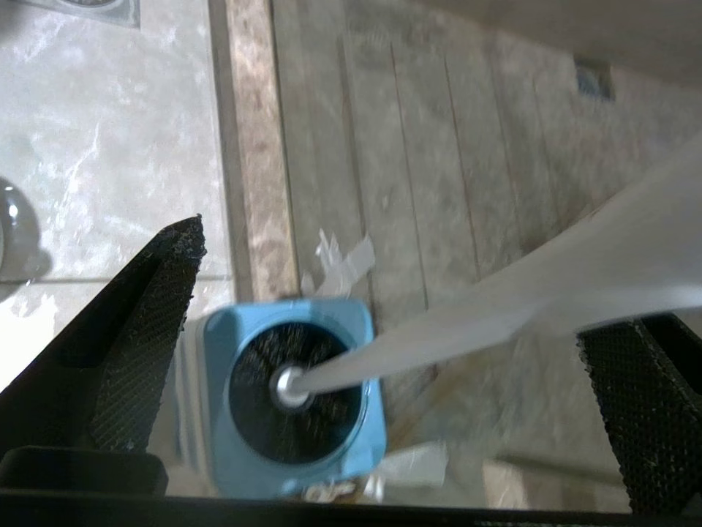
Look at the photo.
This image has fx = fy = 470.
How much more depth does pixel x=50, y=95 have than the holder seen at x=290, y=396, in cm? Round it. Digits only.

13

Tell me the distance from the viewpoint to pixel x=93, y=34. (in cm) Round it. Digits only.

41

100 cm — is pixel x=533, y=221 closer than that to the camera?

Yes.

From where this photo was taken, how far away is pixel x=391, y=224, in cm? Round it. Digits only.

50

